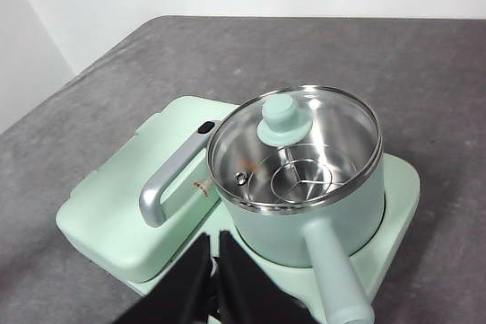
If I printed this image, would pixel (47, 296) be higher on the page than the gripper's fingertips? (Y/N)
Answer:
N.
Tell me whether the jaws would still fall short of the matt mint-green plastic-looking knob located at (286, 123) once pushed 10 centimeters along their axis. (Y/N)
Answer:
Y
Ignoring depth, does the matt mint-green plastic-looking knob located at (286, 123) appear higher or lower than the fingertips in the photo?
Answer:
The matt mint-green plastic-looking knob located at (286, 123) is higher in the photo.
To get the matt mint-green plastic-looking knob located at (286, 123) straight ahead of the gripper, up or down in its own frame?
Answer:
For pointing at the matt mint-green plastic-looking knob located at (286, 123), the required vertical shift in the end effector's frame is down.
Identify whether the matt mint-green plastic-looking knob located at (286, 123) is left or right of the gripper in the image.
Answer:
To bring the tool in line with the matt mint-green plastic-looking knob located at (286, 123), nudge it right.
